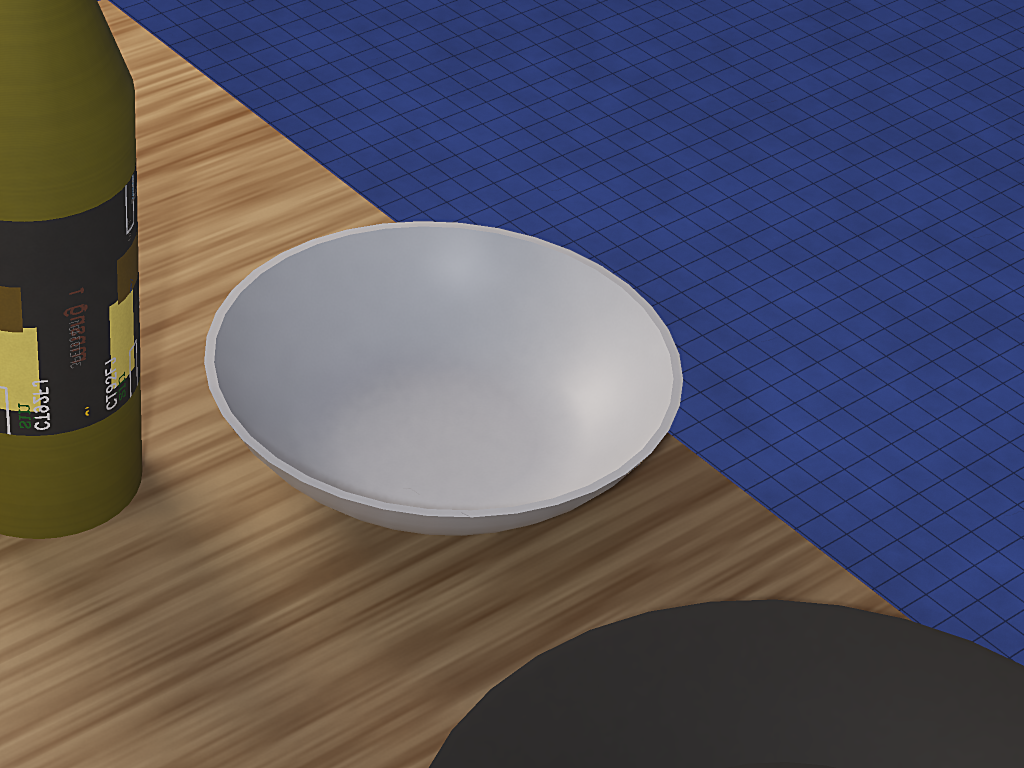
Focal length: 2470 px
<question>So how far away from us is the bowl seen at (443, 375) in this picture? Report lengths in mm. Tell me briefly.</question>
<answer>Its depth is about 806 mm.</answer>
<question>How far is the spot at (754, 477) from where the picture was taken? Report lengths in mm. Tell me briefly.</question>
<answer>About 2032 mm from the camera.</answer>
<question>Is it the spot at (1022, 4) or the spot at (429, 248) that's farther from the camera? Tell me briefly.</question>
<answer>That would be the spot at (1022, 4).</answer>
